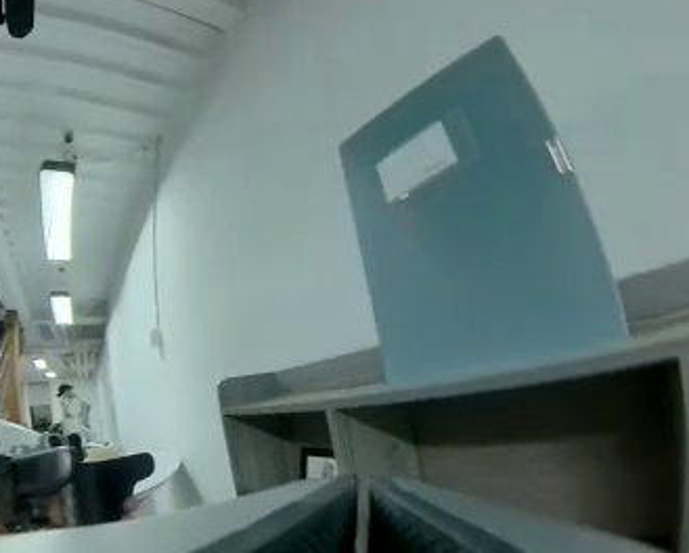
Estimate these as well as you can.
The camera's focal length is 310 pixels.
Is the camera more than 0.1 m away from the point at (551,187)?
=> Yes.
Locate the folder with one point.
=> (484,220)
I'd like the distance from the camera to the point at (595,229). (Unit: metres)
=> 0.208 m.
